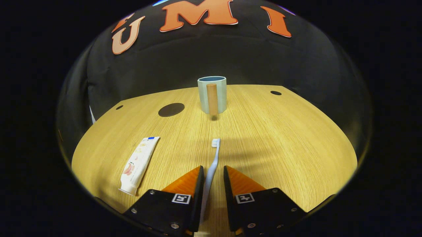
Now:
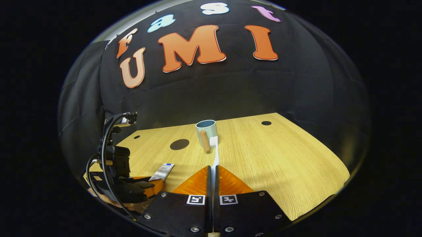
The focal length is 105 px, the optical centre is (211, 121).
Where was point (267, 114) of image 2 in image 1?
[273, 85]
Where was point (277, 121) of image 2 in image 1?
[287, 93]
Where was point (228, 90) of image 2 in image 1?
[235, 53]
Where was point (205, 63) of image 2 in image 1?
[212, 23]
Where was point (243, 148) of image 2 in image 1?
[260, 116]
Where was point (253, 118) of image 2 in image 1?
[259, 86]
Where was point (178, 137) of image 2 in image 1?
[169, 101]
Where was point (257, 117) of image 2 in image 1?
[263, 86]
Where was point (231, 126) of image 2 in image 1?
[236, 92]
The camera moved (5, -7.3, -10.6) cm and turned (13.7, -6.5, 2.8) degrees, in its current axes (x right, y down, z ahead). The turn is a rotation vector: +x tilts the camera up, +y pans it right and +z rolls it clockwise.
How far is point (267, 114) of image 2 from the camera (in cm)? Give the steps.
In image 1: (273, 85)
Lens distortion: too large to triangulate
Depth ≈ 60.9 cm
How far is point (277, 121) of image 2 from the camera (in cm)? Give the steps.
In image 1: (287, 93)
Lens distortion: too large to triangulate
Depth ≈ 50.2 cm
